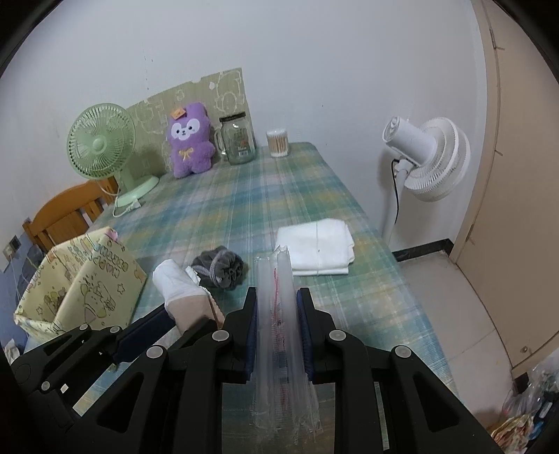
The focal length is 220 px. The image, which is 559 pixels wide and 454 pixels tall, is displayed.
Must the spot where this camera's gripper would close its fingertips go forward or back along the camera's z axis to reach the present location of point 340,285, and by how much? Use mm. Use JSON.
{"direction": "forward", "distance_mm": 93}

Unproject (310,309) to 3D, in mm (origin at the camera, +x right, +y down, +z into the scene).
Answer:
(16, 33, 98)

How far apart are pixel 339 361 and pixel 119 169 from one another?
669 mm

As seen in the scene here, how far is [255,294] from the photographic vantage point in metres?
0.111

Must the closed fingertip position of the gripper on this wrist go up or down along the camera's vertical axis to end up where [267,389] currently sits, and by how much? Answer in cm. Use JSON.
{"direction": "down", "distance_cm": 2.7}

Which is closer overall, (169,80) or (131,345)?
(131,345)

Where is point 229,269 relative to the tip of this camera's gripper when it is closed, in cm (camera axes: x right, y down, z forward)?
(-5.3, -0.5, 9.4)

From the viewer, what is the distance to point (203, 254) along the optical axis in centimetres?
24.4

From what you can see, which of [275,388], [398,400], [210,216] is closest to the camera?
[398,400]

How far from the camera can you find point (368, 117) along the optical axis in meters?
0.602

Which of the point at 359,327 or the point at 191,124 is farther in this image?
the point at 191,124

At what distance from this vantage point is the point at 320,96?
55.6cm

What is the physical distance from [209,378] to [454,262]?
4.791 ft

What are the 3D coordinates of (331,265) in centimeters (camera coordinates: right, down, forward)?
(5.7, 2.7, 22.6)

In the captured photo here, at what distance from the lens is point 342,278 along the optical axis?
228 mm

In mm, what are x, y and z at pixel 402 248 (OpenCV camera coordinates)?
(687, 46, 1044)

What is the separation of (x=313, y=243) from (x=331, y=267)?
0.035 metres

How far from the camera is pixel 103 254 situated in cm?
19.3

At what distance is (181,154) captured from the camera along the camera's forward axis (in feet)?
1.766

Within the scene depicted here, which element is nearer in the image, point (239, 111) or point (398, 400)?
point (398, 400)

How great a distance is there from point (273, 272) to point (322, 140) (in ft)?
2.161

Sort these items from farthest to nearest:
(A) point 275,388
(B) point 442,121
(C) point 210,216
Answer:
1. (B) point 442,121
2. (C) point 210,216
3. (A) point 275,388

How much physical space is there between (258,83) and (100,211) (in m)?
0.802

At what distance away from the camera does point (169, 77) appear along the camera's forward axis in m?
0.460

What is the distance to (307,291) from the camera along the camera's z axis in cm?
11.3

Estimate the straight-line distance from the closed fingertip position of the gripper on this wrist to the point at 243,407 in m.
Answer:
0.109

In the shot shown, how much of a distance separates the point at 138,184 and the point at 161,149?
0.466 ft
